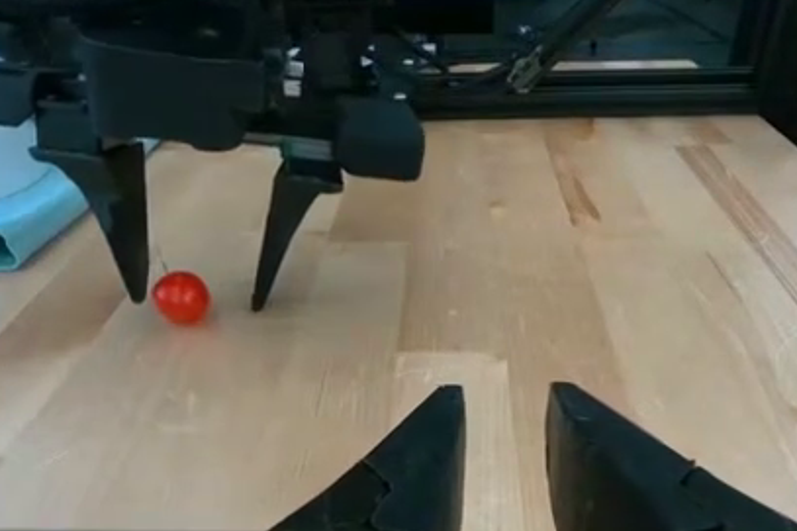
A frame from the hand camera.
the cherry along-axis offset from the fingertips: 17.2 centimeters
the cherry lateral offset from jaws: Left by 13.2 centimeters
